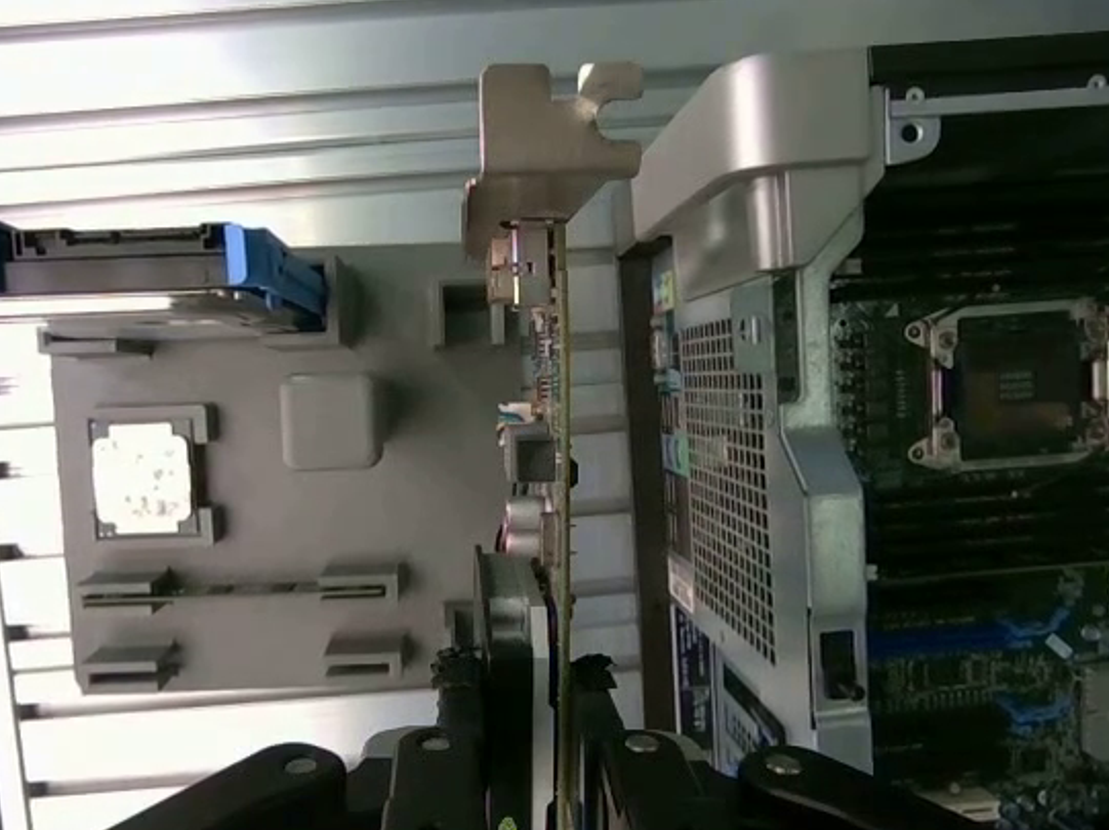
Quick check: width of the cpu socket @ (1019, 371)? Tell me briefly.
Maybe 0.082 m.

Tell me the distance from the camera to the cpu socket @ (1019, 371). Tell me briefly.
The depth is 0.368 m.

